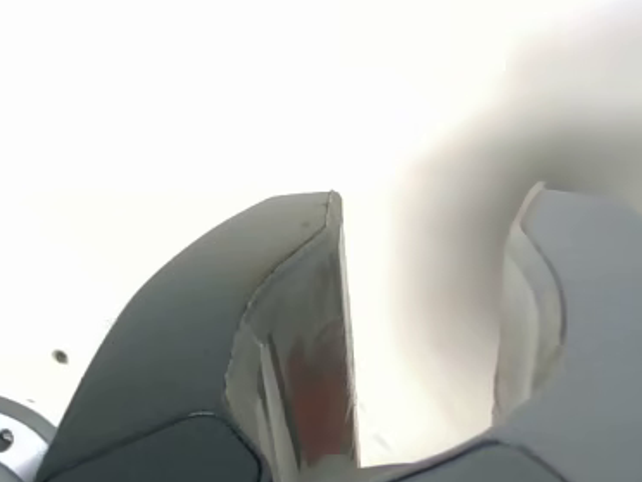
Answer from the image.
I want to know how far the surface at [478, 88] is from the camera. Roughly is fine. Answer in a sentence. The range from the camera to the surface at [478, 88] is 26 cm.
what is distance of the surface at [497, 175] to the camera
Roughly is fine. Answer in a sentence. The distance from the camera to the surface at [497, 175] is 27 cm.
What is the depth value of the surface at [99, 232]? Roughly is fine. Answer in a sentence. The depth of the surface at [99, 232] is 32 cm.
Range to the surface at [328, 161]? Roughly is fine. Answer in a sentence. The surface at [328, 161] appears at a camera distance of 28 cm.
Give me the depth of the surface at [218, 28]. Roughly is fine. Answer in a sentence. Along the camera's viewing axis, the surface at [218, 28] is 27 cm out.
